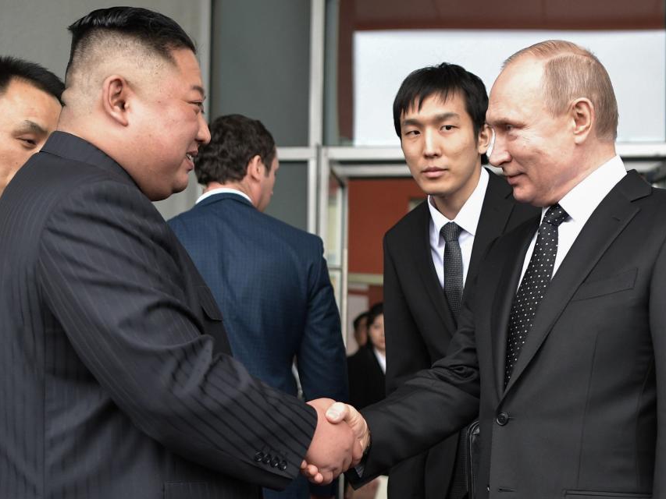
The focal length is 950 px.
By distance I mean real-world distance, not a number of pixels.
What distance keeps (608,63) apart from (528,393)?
455 centimetres

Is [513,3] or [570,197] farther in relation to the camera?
[513,3]

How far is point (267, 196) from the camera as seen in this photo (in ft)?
11.3

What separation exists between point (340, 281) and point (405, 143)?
314 cm

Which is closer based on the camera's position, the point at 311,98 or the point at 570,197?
the point at 570,197

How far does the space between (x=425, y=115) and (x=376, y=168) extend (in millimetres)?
3270

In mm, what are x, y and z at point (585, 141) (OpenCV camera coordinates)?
(537, -230, 2009)

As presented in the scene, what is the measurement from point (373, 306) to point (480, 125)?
4.71m

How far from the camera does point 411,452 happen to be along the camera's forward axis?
232cm

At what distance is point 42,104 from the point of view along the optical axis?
2648mm

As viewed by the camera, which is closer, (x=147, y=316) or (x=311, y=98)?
(x=147, y=316)

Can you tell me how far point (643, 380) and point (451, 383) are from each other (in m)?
0.64

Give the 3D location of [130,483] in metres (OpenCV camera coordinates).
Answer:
(-0.34, 0.40, 1.62)

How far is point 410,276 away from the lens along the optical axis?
2.88 meters

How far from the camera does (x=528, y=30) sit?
20.2 ft

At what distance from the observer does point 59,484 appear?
62.2 inches

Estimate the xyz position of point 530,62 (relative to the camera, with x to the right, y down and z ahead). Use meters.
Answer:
(0.43, -0.41, 2.06)

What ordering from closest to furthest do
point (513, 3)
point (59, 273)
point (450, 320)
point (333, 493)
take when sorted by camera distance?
point (59, 273) < point (450, 320) < point (333, 493) < point (513, 3)

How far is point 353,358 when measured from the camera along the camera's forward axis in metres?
6.73

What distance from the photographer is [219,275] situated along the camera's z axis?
3.08m

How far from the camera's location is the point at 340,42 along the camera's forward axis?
636 centimetres

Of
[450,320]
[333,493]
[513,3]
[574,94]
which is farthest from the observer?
[513,3]

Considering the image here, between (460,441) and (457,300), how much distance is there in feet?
1.33
